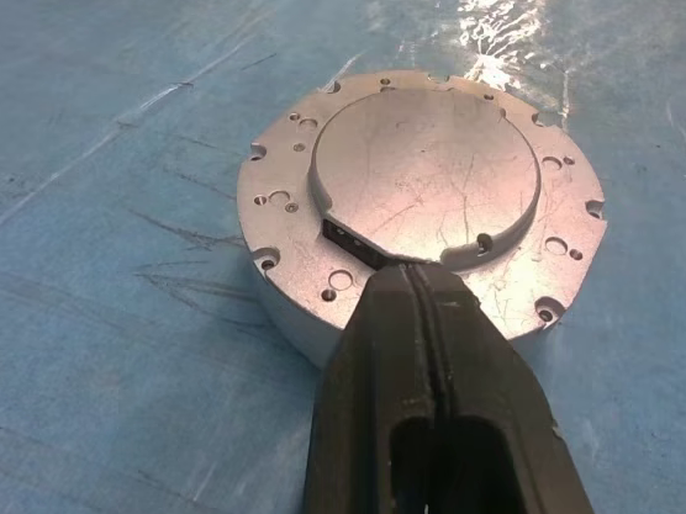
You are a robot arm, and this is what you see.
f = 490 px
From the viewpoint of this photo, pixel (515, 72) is 0.240 m away.
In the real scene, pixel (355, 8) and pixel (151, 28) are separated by 0.109 m, point to point.
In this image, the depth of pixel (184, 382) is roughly 0.125 m.
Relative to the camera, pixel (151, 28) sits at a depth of 0.245 m.
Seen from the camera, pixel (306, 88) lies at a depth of 0.216 m.
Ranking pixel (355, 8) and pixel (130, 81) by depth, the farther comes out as pixel (355, 8).
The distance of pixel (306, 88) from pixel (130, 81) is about 0.077 m.
